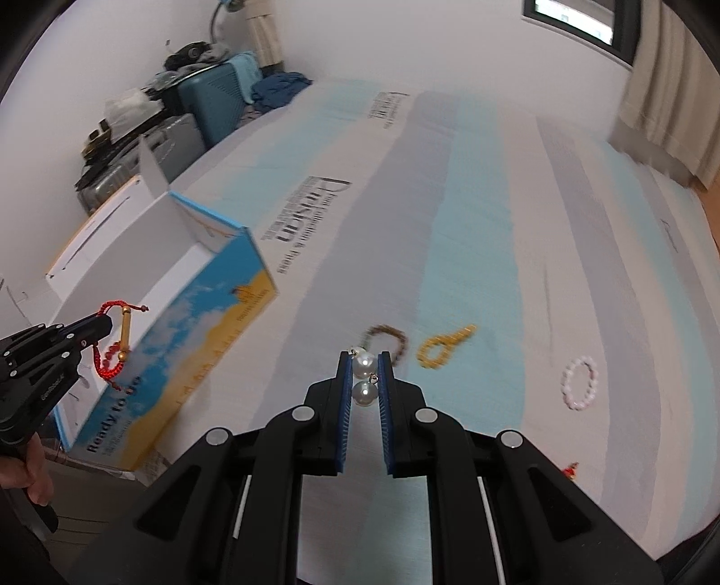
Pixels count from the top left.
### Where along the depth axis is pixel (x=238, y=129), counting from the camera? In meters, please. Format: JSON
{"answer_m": 0.775}

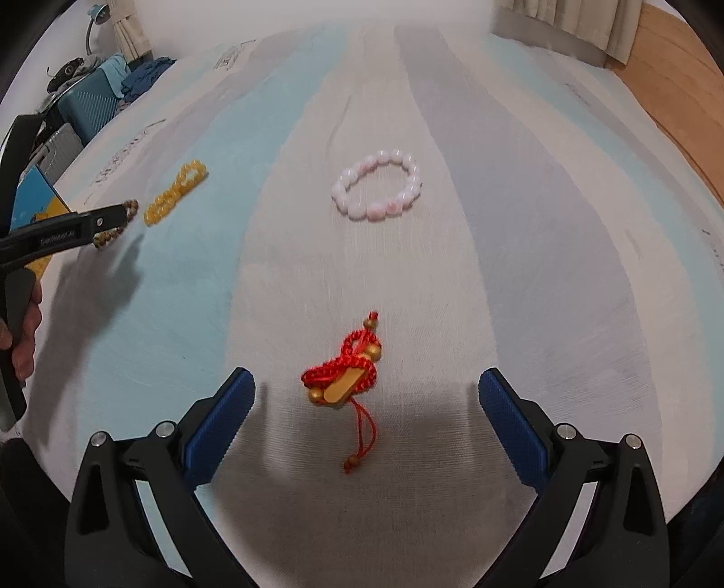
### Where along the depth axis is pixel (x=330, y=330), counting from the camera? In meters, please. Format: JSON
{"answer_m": 0.146}

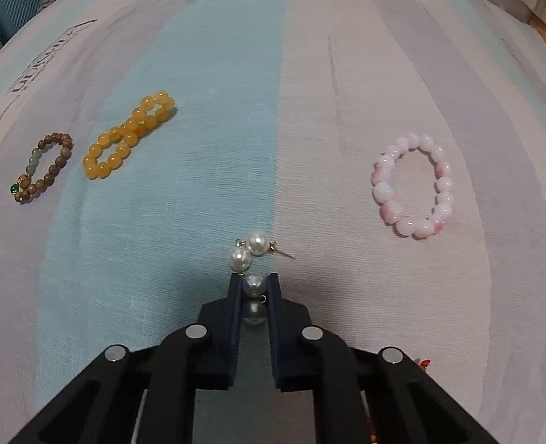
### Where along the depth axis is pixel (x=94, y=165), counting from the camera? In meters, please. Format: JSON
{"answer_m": 0.145}

